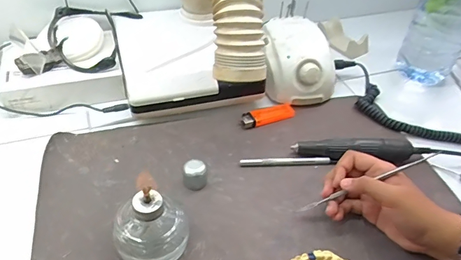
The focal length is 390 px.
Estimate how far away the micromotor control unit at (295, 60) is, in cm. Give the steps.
Edge pixels: (298, 16), (298, 105)
Real size across the line of sight: about 13.9 cm
Size in the image = 105 - 16 = 89 px
Depth = focal length * real size / size in the image = 390 * 13.9 / 89 = 60.9 cm
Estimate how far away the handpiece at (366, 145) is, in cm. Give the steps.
Edge pixels: (291, 146), (418, 153)
Real size across the line of sight: about 16.5 cm
Size in the image = sqrt((418 - 291)^2 + (153 - 146)^2) = 127 px
Depth = focal length * real size / size in the image = 390 * 16.5 / 127 = 50.7 cm
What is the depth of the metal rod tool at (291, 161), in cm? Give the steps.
Edge pixels: (238, 162), (331, 160)
Real size across the line of sight: about 11.9 cm
Size in the image = sqrt((331 - 238)^2 + (162 - 160)^2) = 93 px
Depth = focal length * real size / size in the image = 390 * 11.9 / 93 = 49.9 cm
